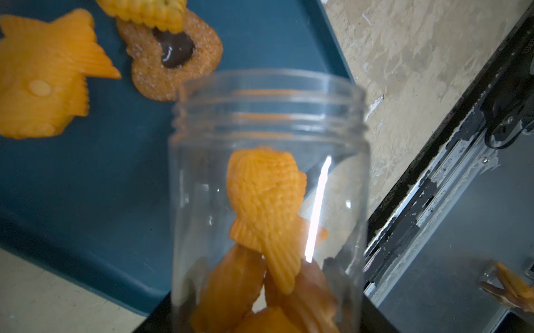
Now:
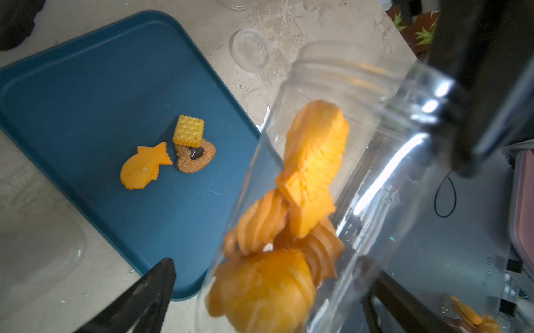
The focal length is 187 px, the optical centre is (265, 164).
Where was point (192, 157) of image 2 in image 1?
[167, 63]
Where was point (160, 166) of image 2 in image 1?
[89, 80]
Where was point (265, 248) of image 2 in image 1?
moved
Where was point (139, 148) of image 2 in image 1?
[7, 23]
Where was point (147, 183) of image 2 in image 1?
[62, 125]
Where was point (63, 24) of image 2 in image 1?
out of view
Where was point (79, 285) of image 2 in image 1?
out of view
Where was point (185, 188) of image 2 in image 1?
[161, 133]
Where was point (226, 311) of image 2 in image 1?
moved
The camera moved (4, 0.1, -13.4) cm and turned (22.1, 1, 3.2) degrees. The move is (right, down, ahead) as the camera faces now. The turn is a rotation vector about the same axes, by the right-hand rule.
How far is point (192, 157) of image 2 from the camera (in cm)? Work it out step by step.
Same point in image 1: (167, 63)
Lens distortion: small, but non-square pixels can throw off triangulation
Depth ≈ 24.5 cm
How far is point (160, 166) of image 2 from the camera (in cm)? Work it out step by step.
Same point in image 1: (89, 80)
Lens distortion: small
With the camera's turn undone = (89, 80) rotated by (-22.1, -1, -3.2) degrees = (95, 166)
Shift in x = 95 − 160 = -65 px
Pixels from centre = 95 − 265 = -170 px
Depth = (focal length × move right − pixels from centre × move ahead) / shift = (187 × 4 − (-170) × (-13.4)) / (-65) = (748 − 2278) / (-65) = -1530 / (-65) = 23.5 cm
